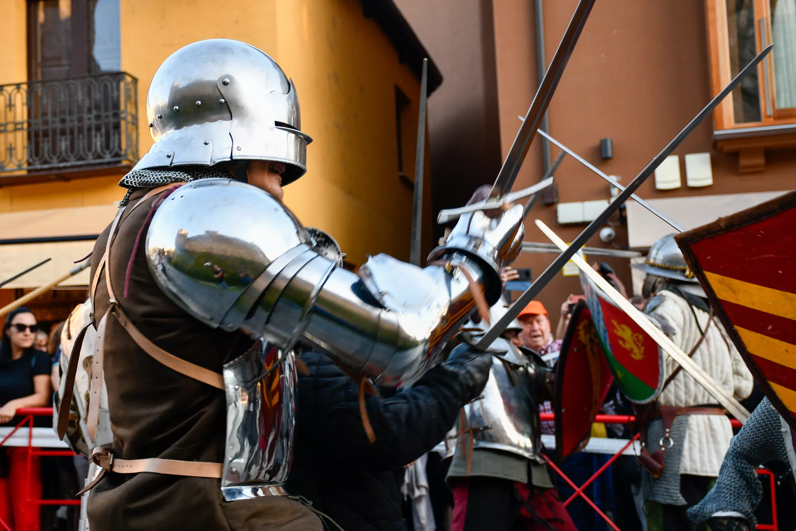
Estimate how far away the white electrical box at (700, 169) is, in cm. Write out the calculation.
Edge pixels: (698, 153), (698, 186)
Actual size ≈ 30.3 cm
Apparent size = 186 − 153 = 33 px
Focal length ≈ 860 px
Distance = focal length × actual size / apparent size = 860 × 30.3 / 33 = 789.6 cm
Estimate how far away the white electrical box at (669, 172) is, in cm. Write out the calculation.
Edge pixels: (669, 155), (669, 189)
Actual size ≈ 30.6 cm
Apparent size = 189 − 155 = 34 px
Distance = focal length × actual size / apparent size = 860 × 30.6 / 34 = 774.0 cm
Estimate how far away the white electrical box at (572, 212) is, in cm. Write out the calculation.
Edge pixels: (556, 212), (583, 212)
Actual size ≈ 24.1 cm
Apparent size = 583 − 556 = 27 px
Distance = focal length × actual size / apparent size = 860 × 24.1 / 27 = 767.6 cm
